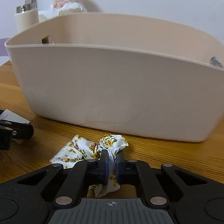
Find the real distance, not the image one, between the spot at pixel (43, 39) and the floral scrunchie at (89, 150). Tell me briefly. Approximately 20.5 cm.
How do the spot at pixel (43, 39) and the floral scrunchie at (89, 150) compare, which is closer to the camera? Tell me briefly. It looks like the floral scrunchie at (89, 150) is nearer.
Estimate the true distance between the spot at pixel (161, 16) and the spot at pixel (15, 37). Tell me briefly. My estimate is 49.5 cm.
checking depth order, the spot at pixel (149, 55) or the spot at pixel (161, 16) nearer the camera? Tell me briefly. The spot at pixel (149, 55) is in front.
Find how much deeper the spot at pixel (15, 37) is than the spot at pixel (20, 184) in this image. Tell me briefly. Roughly 10.6 cm farther from the camera.
What is the distance between the camera and the spot at pixel (86, 214)? Tell me briefly. The camera is 4.8 cm from the spot at pixel (86, 214).
